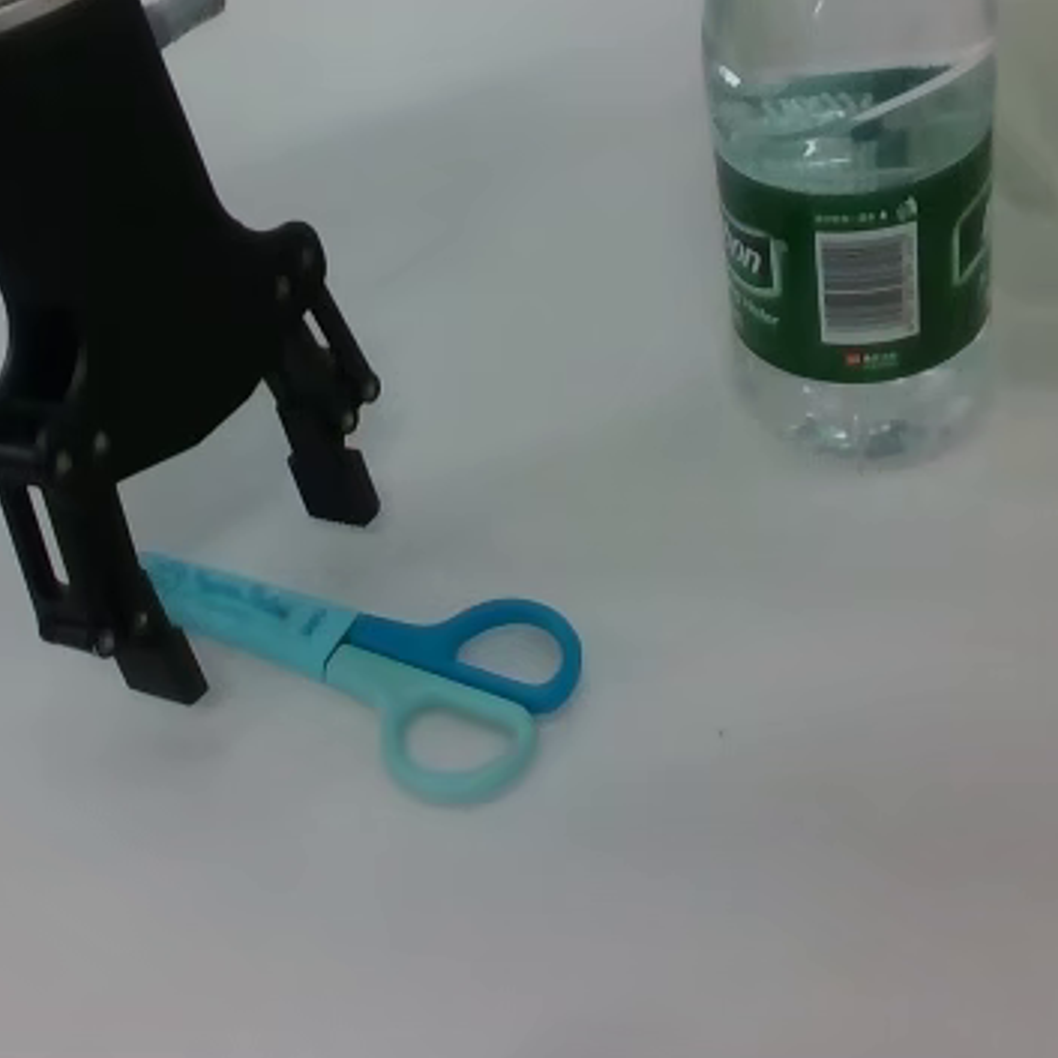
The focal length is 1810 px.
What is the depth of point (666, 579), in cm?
42.1
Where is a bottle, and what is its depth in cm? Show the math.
Location: (858, 106)
Edges: (702, 55), (993, 55)
Size in the image = 993 − 702 = 291 px
Physical size ≈ 5.8 cm
Depth = focal length × physical size / size in the image = 1810 × 5.8 / 291 = 36.1 cm
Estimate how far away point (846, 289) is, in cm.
39.4
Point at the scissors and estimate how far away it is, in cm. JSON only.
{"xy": [391, 651], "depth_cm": 41.5}
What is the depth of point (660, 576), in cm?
42.1
